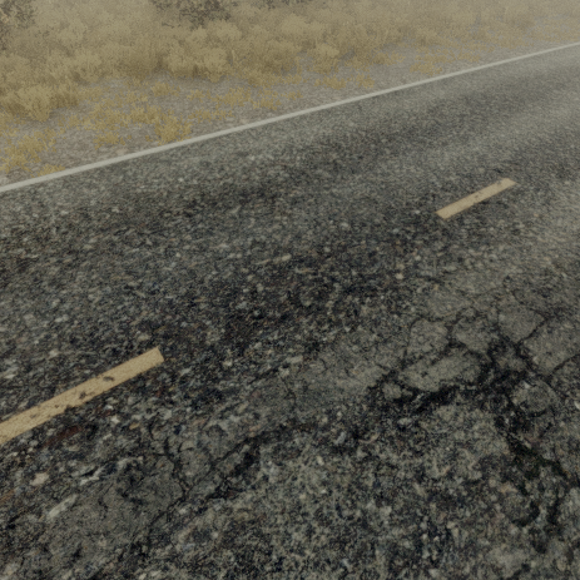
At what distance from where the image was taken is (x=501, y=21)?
44.9ft

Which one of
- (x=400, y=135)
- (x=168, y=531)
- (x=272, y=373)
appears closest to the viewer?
(x=168, y=531)

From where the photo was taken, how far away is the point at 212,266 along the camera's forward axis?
4.61 metres

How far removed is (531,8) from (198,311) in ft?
62.5

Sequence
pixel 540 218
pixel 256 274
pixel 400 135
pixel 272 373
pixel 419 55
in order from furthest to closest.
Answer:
pixel 419 55 → pixel 400 135 → pixel 540 218 → pixel 256 274 → pixel 272 373

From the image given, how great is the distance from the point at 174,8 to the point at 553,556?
13.7 m

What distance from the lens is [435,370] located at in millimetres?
4027

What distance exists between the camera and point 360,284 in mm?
4618

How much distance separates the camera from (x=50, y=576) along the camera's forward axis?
9.14 feet

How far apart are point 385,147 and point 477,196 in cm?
176

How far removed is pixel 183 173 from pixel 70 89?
3.42 meters

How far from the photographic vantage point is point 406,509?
327 cm

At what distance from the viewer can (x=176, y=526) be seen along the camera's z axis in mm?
3023

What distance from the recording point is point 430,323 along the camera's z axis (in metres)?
4.37

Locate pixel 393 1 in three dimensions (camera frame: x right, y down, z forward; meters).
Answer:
(3.69, -10.26, 13.35)

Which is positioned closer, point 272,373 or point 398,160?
point 272,373

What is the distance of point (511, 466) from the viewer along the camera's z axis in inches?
140

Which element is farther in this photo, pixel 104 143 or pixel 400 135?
pixel 400 135

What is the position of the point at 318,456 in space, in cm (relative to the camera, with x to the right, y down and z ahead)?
(23, 133, 342)

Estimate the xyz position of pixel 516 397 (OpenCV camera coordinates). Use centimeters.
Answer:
(214, 99, 395)

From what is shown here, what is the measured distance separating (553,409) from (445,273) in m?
1.71

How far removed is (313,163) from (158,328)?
12.1 ft
